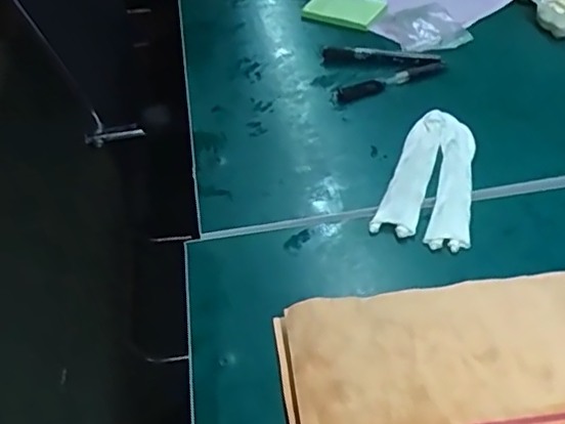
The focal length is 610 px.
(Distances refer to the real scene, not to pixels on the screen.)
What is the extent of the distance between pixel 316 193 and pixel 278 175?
0.04 meters

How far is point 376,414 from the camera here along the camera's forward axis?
382mm

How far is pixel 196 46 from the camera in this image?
0.78m

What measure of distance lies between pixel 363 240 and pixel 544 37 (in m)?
0.40

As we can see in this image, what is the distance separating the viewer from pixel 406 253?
50.5 centimetres

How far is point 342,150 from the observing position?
0.60m

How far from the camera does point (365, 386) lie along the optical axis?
1.290 feet

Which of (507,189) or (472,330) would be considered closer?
(472,330)

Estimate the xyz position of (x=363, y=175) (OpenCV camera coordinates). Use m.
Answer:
(0.076, -0.034, 0.567)

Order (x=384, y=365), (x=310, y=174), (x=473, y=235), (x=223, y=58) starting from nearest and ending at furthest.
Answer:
(x=384, y=365) → (x=473, y=235) → (x=310, y=174) → (x=223, y=58)

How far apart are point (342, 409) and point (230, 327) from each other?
11.3cm

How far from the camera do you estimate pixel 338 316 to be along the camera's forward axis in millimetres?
430

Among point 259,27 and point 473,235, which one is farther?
point 259,27

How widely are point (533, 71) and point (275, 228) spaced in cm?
36.8

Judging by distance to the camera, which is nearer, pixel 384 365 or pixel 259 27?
pixel 384 365

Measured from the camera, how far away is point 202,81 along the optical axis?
0.73 m

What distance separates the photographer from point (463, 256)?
495 millimetres

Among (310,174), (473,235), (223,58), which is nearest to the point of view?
(473,235)

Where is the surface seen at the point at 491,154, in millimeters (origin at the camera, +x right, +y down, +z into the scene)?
(201, -56, 581)

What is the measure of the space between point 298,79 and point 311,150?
137mm

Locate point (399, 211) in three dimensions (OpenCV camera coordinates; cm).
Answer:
(10.1, 0.0, 52.1)

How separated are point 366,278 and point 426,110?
0.22 m

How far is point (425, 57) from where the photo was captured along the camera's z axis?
0.69m
